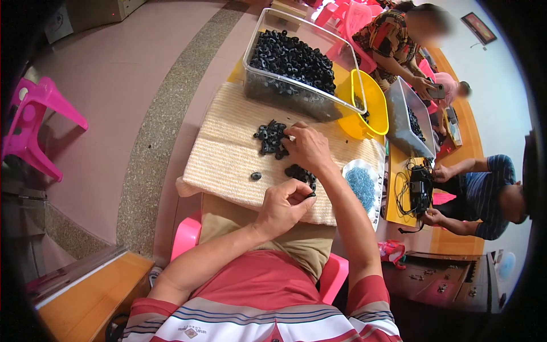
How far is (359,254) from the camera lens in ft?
1.004

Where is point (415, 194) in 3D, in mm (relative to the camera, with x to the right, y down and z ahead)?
(683, 97, 604)

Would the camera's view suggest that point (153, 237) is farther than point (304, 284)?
Yes

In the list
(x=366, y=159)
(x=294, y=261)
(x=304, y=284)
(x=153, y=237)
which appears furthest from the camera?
(x=153, y=237)

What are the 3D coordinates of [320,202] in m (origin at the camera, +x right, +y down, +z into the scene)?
(0.134, 0.073, 0.439)

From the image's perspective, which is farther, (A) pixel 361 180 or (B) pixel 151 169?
(B) pixel 151 169

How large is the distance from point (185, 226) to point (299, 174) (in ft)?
0.975

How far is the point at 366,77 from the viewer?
49.8 centimetres

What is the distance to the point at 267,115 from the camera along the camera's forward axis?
426mm

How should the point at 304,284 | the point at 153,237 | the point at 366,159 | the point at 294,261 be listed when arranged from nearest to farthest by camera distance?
the point at 304,284 → the point at 294,261 → the point at 366,159 → the point at 153,237

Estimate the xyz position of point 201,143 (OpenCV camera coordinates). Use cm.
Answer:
(-15.4, -6.8, 37.1)

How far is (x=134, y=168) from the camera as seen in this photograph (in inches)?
27.91

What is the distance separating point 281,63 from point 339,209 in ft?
1.367

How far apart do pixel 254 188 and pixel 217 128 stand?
0.531ft

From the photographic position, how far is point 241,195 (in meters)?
0.382

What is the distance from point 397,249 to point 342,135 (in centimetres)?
111.2

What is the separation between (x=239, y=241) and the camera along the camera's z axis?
298mm

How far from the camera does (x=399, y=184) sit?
592 mm

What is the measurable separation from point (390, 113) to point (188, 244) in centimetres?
82.7

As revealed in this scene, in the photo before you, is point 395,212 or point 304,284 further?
point 395,212

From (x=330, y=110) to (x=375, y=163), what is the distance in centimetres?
27.2

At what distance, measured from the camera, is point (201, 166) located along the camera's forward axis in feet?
1.192

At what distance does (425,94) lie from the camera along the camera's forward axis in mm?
562
